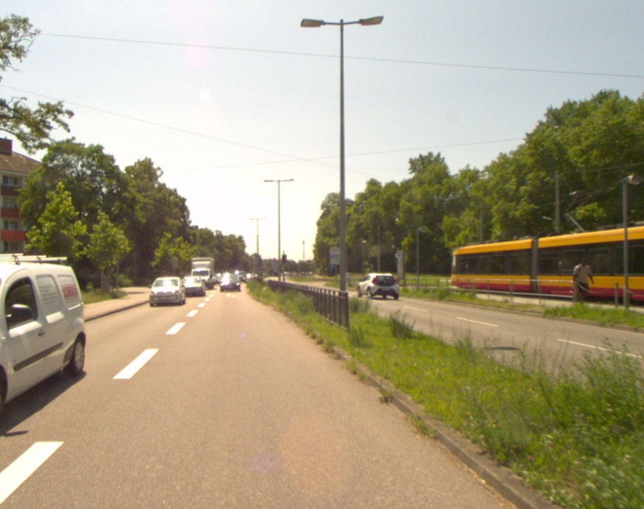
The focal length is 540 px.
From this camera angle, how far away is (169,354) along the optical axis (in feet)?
35.0

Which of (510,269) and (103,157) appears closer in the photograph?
(510,269)

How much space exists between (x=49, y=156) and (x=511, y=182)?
6459 cm

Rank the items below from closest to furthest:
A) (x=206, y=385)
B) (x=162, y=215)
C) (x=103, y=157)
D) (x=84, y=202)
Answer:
1. (x=206, y=385)
2. (x=84, y=202)
3. (x=103, y=157)
4. (x=162, y=215)

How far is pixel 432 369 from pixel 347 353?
1842 mm

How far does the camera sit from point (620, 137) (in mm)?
73943

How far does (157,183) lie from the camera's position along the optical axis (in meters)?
72.9

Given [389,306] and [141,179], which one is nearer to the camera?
[389,306]

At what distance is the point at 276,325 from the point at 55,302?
9.60 m

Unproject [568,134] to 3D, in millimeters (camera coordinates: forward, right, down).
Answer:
(80248, 32102, -16036)

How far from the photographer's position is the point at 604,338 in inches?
584

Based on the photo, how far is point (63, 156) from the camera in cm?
4436

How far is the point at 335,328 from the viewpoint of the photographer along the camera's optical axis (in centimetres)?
1324

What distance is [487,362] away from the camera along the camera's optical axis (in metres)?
8.05

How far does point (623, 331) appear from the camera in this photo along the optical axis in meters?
16.0

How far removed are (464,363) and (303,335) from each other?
5.91m

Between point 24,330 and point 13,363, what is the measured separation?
43 cm

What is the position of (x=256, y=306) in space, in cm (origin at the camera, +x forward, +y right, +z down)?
(2501, -334, 246)

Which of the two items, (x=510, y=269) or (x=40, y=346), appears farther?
(x=510, y=269)

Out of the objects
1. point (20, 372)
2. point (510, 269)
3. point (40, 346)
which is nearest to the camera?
point (20, 372)

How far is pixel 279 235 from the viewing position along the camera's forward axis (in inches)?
1636

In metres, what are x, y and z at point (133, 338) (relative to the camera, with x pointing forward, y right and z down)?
(13.39, -5.06, 2.22)

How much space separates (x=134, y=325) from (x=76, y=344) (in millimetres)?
9209
